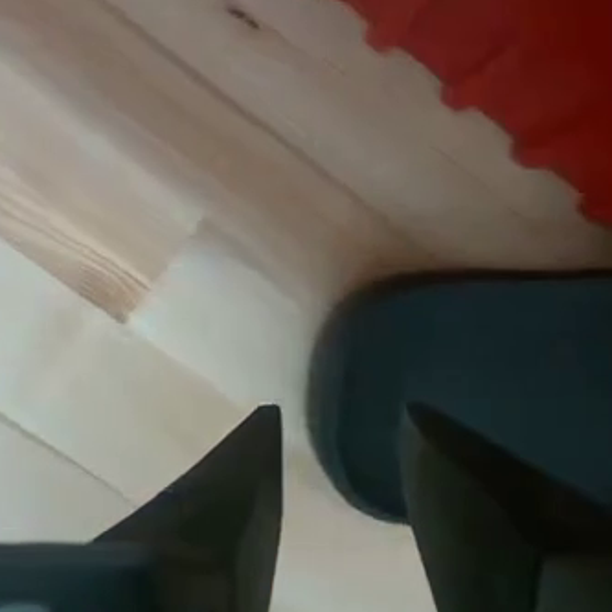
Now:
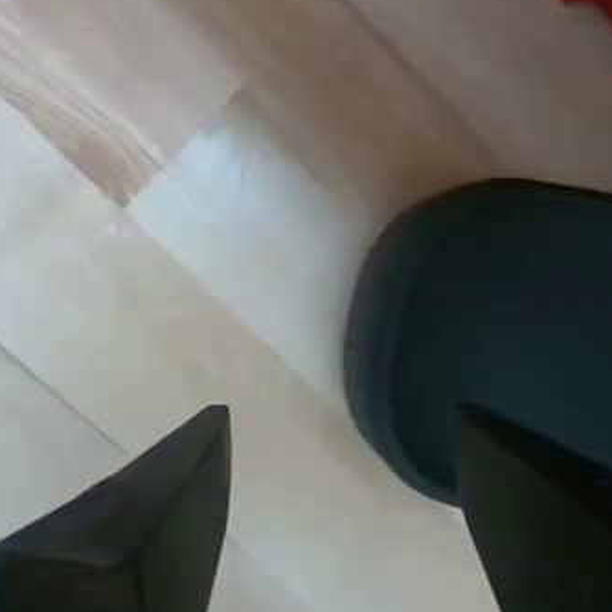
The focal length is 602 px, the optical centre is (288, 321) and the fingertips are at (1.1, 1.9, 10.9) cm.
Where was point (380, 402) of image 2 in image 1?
[335, 451]
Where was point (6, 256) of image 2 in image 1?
[34, 371]
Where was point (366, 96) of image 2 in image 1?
[302, 208]
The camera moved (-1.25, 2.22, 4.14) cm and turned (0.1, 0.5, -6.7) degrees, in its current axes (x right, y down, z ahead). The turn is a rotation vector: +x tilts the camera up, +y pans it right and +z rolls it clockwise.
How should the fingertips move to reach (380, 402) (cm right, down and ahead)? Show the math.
Same point in image 1: (335, 451)
Lens distortion: small
Without the rotation = (335, 451) rotated by (-0.1, -0.5, 6.7) degrees = (314, 456)
Shift in x = 314 - 380 = -66 px
Pixels from centre = 314 - 288 = 26 px
Depth = (focal length * move right - pixels from centre * move ahead) / shift = (602 * (-1.25) - 26 * 4.14) / (-66) = (-752.5 - 107.64) / (-66) = -860.14 / (-66) = 13.0 cm
Right of the camera = (x - centre x) * depth / focal length = (380 - 288) * 13.0 / 602 = 2.0 cm
Down from the camera = (y - centre y) * depth / focal length = (402 - 321) * 13.0 / 602 = 1.7 cm
From the fingertips = (right, down, depth) - fingertips = (2.0, 1.7, 13.0) - (1.1, 1.9, 10.9) = (0.9, -0.2, 2.1) cm
Would closing now pinch that exact spot? no
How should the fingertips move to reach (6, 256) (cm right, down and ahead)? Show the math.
Same point in image 1: (34, 371)
Lens distortion: small
Without the rotation = (34, 371) rotated by (-0.1, -0.5, 6.7) degrees = (24, 342)
Shift in y = 342 - 256 = 86 px
Pixels from centre = 342 - 321 = 21 px
Depth = (focal length * move down - pixels from centre * move ahead) / shift = (602 * 2.22 - 21 * 4.14) / 86 = (1336.44 - 86.94) / 86 = 1249.5 / 86 = 14.5 cm
Right of the camera = (x - centre x) * depth / focal length = (6 - 288) * 14.5 / 602 = -6.8 cm
Down from the camera = (y - centre y) * depth / focal length = (256 - 321) * 14.5 / 602 = -1.6 cm
From the fingertips = (right, down, depth) - fingertips = (-6.8, -1.6, 14.5) - (1.1, 1.9, 10.9) = (-7.9, -3.5, 3.6) cm
Would closing now pinch that exact spot? no
